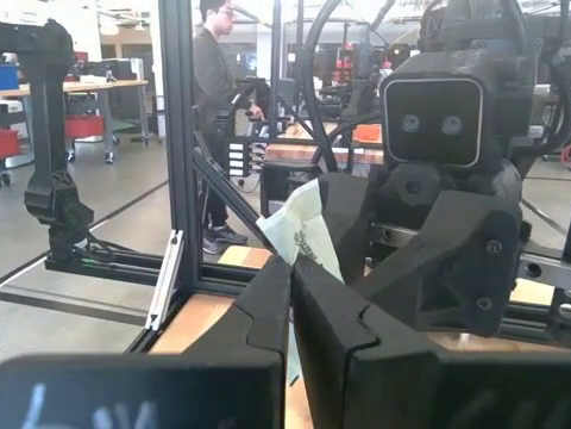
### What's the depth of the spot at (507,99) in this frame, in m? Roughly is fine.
0.18

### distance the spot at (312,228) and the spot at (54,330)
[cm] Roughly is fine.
213

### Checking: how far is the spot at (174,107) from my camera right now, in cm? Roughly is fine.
53

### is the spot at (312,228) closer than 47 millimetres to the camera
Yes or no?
No.

